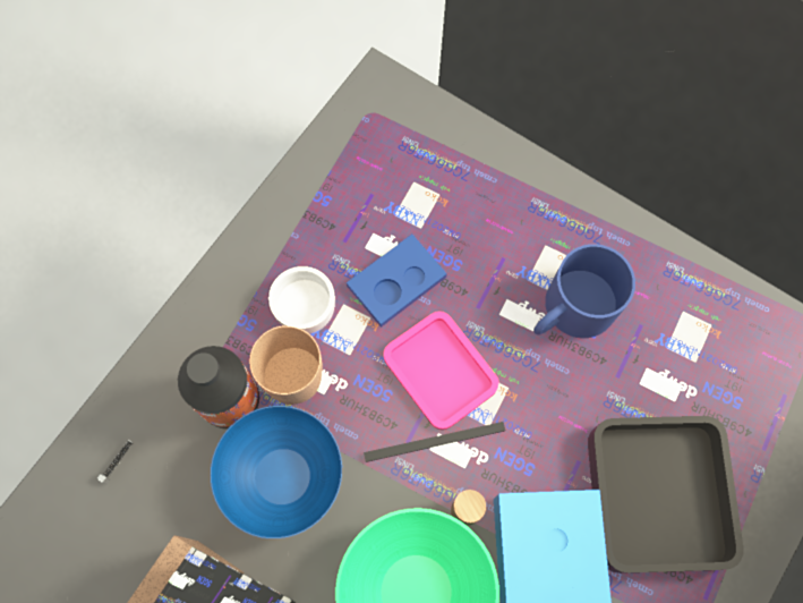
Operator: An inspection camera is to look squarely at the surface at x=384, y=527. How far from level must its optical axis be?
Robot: 31°
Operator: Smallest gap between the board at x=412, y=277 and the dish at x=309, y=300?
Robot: 0.7 inches
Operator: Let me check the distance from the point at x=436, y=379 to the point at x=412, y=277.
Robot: 4.9 inches
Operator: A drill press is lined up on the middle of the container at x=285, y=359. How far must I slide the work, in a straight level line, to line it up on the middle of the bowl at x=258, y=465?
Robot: 4.5 inches
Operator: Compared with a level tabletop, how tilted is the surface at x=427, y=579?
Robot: 0°
